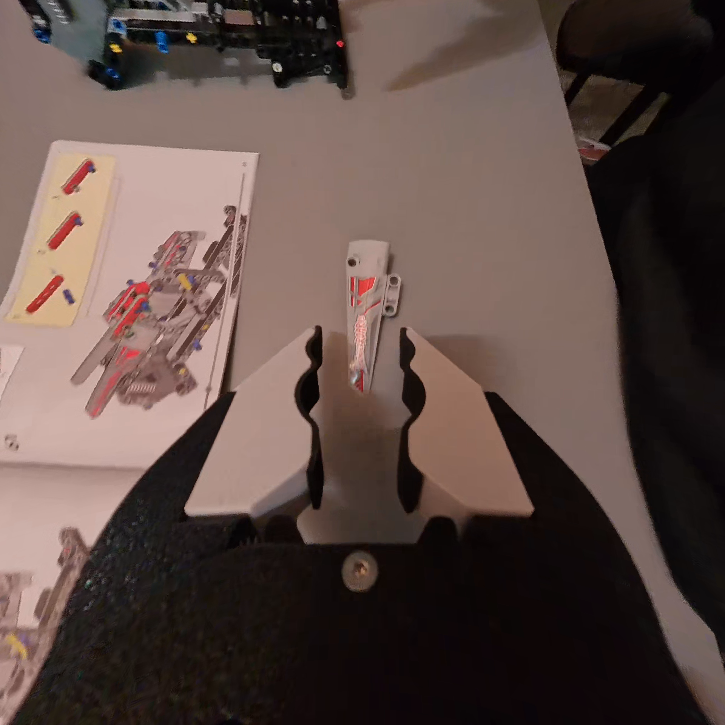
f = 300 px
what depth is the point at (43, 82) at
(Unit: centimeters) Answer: Approximately 20.0 cm.
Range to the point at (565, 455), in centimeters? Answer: It's 16.3 cm away.
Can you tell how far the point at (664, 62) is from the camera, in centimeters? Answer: Around 26.8 cm.
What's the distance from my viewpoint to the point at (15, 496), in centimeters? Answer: Close to 13.7 cm.
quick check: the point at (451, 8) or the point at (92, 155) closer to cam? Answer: That's the point at (92, 155).
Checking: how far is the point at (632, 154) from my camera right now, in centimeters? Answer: The depth is 20.8 cm.
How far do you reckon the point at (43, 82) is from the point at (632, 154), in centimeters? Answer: The distance is about 39.7 cm.
